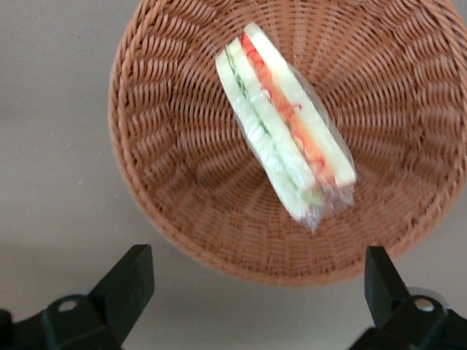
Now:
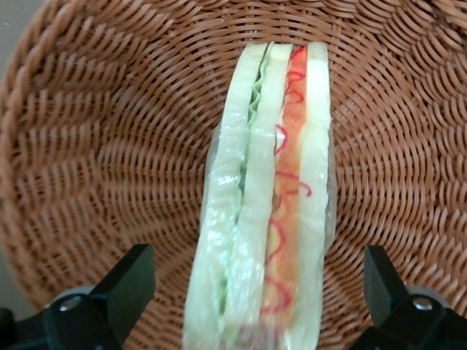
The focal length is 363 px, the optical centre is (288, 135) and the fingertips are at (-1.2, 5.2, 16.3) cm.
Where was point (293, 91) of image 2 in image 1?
[256, 63]
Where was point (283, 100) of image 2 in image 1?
[255, 72]
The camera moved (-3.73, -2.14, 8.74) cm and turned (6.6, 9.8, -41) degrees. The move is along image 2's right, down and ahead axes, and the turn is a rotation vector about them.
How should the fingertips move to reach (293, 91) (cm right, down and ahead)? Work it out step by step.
In image 1: (256, 63)
Lens distortion: small
Without the rotation = (256, 63) rotated by (-6.6, -9.8, 41) degrees = (240, 77)
Disparity in x = 240 - 293 = -53 px
Pixels from centre = 240 - 288 = -48 px
Depth = (focal length × move right - pixels from centre × move ahead) / disparity = (363 × (-3.73) - (-48) × 8.74) / (-53) = (-1353.99 - (-419.52)) / (-53) = -934.47 / (-53) = 17.6 cm
Right of the camera = (x - centre x) × depth / focal length = (293 - 288) × 17.6 / 363 = 0.2 cm
Down from the camera = (y - centre y) × depth / focal length = (91 - 135) × 17.6 / 363 = -2.1 cm
Offset = (right, down, depth) - fingertips = (0.2, -2.1, 17.6) - (-1.2, 5.2, 16.3) = (1.4, -7.3, 1.3) cm
Would closing now pinch that exact spot? no
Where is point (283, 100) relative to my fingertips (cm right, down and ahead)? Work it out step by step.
In image 1: (255, 72)
Lens distortion: small
Without the rotation = (255, 72) rotated by (-6.6, -9.8, 41) degrees = (233, 83)
Disparity in x = 233 - 283 = -50 px
Pixels from centre = 233 - 288 = -55 px
Depth = (focal length × move right - pixels from centre × move ahead) / disparity = (363 × (-3.73) - (-55) × 8.74) / (-50) = (-1353.99 - (-480.7)) / (-50) = -873.29 / (-50) = 17.5 cm
Right of the camera = (x - centre x) × depth / focal length = (283 - 288) × 17.5 / 363 = -0.2 cm
Down from the camera = (y - centre y) × depth / focal length = (100 - 135) × 17.5 / 363 = -1.7 cm
Offset = (right, down, depth) - fingertips = (-0.2, -1.7, 17.5) - (-1.2, 5.2, 16.3) = (1.0, -6.9, 1.2) cm
Would closing now pinch that exact spot? no
